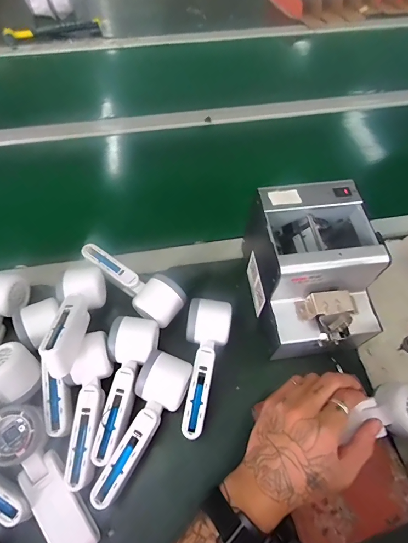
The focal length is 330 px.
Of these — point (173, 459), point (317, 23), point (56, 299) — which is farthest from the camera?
point (317, 23)

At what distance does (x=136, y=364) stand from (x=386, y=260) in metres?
0.309

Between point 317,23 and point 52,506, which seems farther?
point 317,23

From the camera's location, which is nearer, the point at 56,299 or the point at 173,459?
the point at 173,459

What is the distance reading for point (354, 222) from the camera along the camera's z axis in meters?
0.405

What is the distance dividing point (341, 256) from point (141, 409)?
0.286m

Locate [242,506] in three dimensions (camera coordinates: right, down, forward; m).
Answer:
(0.035, 0.218, 0.306)

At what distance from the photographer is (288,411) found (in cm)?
32.0

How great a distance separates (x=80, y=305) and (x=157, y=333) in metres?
0.104

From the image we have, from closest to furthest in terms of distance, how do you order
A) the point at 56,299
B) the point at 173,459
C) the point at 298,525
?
the point at 298,525
the point at 173,459
the point at 56,299

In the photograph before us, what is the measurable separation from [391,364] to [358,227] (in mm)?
194

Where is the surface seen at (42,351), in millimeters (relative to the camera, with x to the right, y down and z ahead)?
(-165, 82, 338)

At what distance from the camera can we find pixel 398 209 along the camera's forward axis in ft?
3.519

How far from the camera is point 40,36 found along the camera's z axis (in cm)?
84.5

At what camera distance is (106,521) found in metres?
0.360

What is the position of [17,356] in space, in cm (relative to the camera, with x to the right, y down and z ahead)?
(-21.7, 9.9, 38.3)

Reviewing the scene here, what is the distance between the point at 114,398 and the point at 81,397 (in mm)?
36

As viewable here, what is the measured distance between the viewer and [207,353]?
40.5 centimetres

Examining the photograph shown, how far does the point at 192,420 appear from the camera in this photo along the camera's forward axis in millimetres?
374

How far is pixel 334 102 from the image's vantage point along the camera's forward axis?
0.822 metres

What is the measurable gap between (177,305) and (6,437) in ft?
0.771

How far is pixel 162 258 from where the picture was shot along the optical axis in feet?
1.711

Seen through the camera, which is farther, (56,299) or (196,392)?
(56,299)
